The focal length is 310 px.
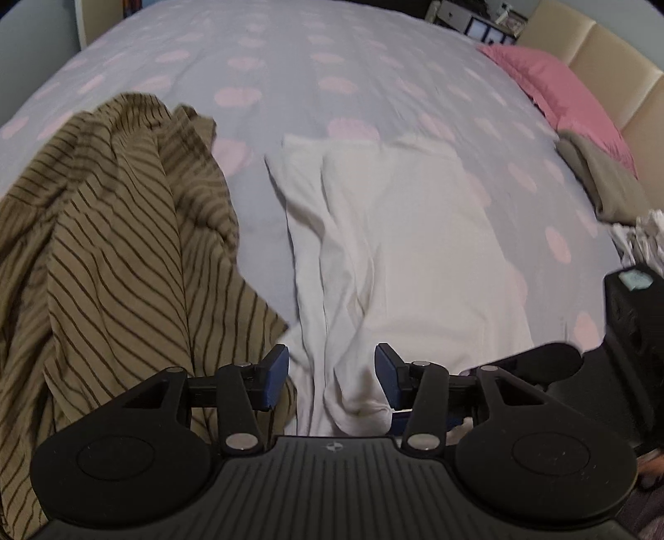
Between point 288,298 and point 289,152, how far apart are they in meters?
0.188

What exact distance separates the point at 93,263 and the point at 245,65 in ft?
1.565

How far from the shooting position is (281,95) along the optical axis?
0.418 metres

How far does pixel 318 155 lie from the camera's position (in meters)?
0.354

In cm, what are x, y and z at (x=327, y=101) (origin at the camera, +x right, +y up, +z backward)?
(-1.1, 27.8, -43.2)

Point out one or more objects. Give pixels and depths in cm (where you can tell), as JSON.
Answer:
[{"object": "beige headboard", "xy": [601, 70]}, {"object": "bed", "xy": [290, 62], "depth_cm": 49.4}]

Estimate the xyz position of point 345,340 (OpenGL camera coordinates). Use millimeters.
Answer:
(9, -51, -251)

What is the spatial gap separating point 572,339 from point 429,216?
0.827 feet

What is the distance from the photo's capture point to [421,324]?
273 millimetres

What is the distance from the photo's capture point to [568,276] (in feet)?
1.203

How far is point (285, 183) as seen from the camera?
0.320 metres

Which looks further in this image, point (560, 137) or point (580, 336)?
point (560, 137)

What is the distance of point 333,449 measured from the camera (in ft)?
0.198

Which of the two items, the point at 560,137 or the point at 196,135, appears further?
the point at 560,137

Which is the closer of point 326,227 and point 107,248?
point 107,248

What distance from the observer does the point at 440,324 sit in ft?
0.908

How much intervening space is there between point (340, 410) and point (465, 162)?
40.6cm

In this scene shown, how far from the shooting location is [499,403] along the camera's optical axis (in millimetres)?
70
